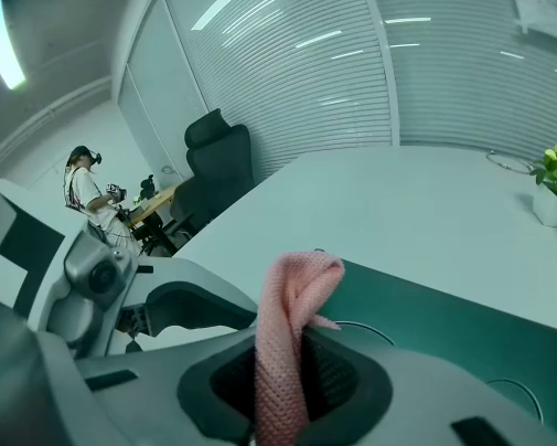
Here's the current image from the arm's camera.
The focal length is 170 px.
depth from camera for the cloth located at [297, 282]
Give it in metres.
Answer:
I'd say 0.098 metres.
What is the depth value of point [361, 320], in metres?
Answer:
Close to 0.089 metres.
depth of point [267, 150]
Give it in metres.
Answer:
0.952 metres from the camera.
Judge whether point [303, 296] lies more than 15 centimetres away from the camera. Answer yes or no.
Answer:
no
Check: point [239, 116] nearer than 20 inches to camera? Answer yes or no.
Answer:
no
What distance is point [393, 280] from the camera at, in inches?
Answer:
I'd say 4.0 inches.
